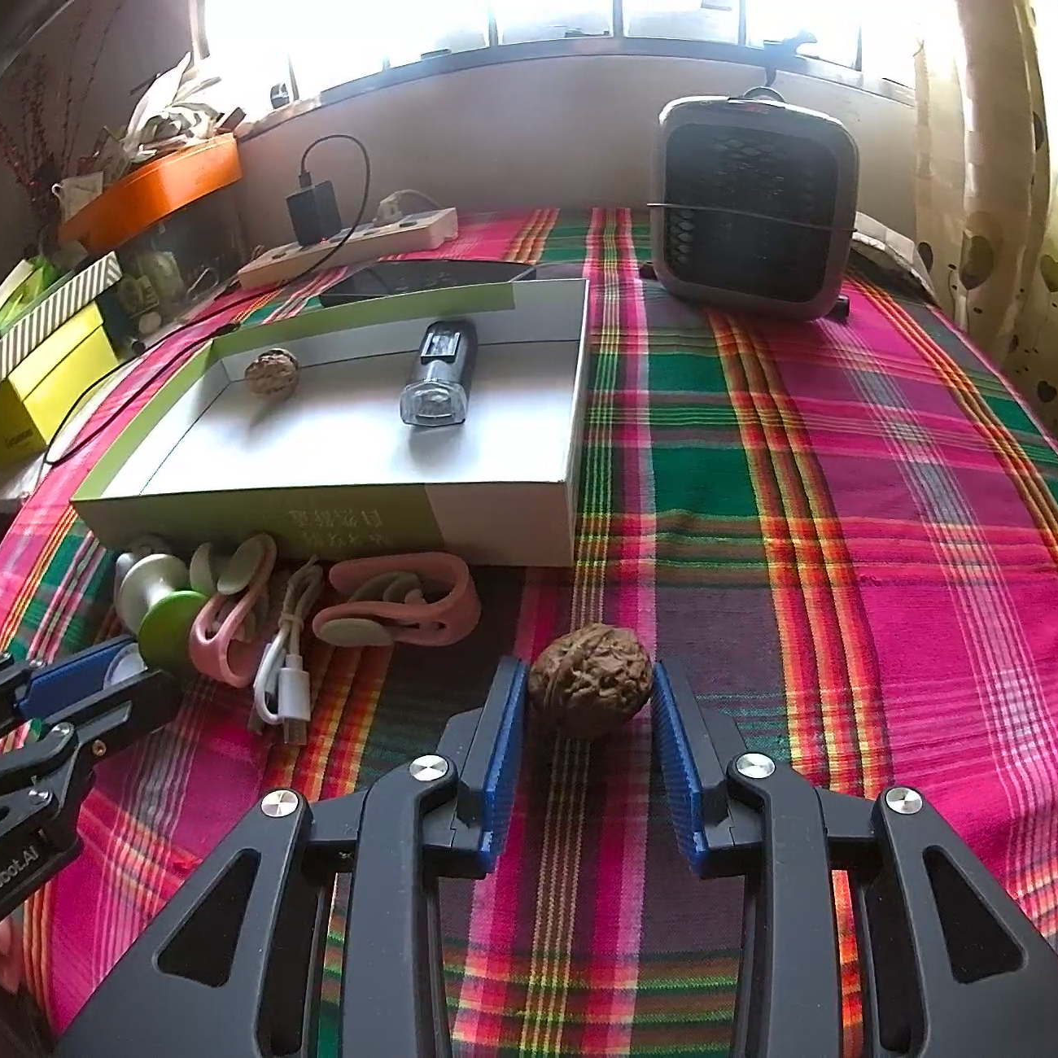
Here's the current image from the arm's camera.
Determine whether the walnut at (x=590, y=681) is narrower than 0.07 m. Yes
